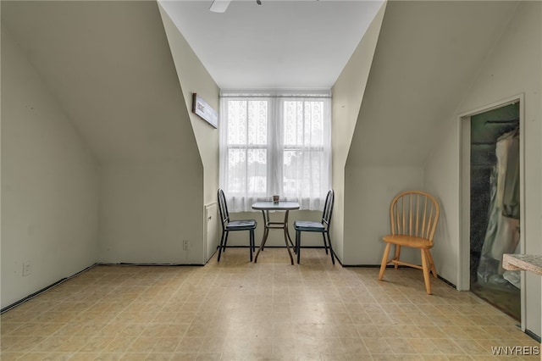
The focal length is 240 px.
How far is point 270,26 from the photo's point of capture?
224 centimetres

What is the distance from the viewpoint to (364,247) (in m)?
3.04

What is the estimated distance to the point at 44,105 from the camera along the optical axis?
7.49 feet

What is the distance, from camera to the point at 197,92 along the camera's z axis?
2.85 meters

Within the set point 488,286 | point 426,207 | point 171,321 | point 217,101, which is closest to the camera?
point 171,321

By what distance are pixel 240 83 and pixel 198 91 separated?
861 millimetres

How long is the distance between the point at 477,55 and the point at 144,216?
12.4 feet

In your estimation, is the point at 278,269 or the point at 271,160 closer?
the point at 278,269

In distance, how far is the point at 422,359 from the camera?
1.49 meters

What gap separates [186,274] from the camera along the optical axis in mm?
2764

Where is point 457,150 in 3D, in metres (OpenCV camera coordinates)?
(1.85, -0.30, 2.42)

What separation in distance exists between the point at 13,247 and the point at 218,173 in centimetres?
226

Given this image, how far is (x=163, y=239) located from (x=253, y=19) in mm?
2622

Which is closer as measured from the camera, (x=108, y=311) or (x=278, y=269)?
(x=108, y=311)

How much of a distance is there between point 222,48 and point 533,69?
2.60m

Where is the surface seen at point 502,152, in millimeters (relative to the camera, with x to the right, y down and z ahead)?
(1995, -244, 2105)

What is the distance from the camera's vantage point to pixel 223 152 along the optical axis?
371 centimetres

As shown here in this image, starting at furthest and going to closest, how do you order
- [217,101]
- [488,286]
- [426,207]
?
[217,101] → [426,207] → [488,286]

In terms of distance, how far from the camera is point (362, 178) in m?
3.04

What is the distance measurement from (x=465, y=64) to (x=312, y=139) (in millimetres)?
1939

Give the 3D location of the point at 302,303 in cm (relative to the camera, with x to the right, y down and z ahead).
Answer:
(28, 108, 214)

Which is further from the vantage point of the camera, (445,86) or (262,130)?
(262,130)

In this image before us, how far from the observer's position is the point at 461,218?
2416 mm
